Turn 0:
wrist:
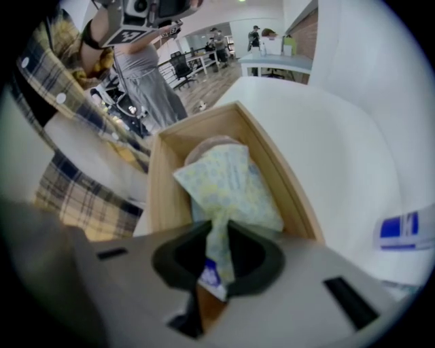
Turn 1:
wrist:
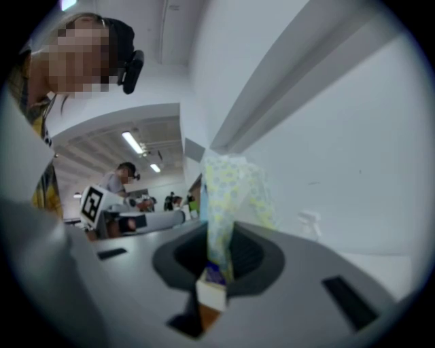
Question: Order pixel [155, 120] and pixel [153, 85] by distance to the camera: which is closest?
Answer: Pixel [153, 85]

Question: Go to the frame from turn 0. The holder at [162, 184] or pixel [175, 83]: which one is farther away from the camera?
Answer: Pixel [175, 83]

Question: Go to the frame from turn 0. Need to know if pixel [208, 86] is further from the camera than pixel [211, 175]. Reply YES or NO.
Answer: YES

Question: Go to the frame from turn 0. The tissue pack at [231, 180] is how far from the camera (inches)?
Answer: Approximately 4.3 in

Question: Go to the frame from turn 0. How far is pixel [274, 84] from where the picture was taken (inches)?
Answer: Approximately 10.4 in

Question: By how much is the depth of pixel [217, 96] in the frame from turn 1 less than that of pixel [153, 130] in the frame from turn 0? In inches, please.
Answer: 53.0 in

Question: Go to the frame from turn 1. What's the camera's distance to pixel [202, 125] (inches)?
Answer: Approximately 35.2 in

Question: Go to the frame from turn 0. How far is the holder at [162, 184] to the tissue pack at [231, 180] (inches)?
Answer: Approximately 2.9 in

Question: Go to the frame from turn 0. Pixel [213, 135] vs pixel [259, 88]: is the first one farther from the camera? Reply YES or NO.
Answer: NO

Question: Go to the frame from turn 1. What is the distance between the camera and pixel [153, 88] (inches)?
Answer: Approximately 35.4 in

